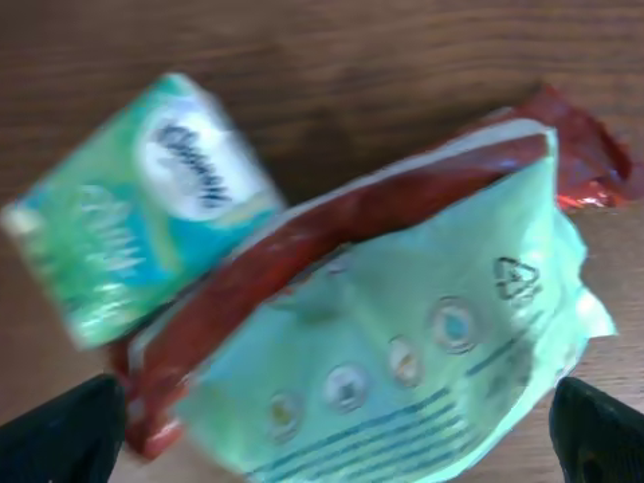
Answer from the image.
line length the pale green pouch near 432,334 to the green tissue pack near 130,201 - 3.8 inches
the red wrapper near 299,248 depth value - 4.8 inches
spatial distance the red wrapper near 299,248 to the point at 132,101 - 3.6 inches
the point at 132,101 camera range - 6.3 inches
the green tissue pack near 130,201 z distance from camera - 5.2 inches
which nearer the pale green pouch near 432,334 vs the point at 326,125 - the pale green pouch near 432,334
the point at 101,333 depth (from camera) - 5.4 inches
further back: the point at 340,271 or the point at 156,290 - the point at 156,290
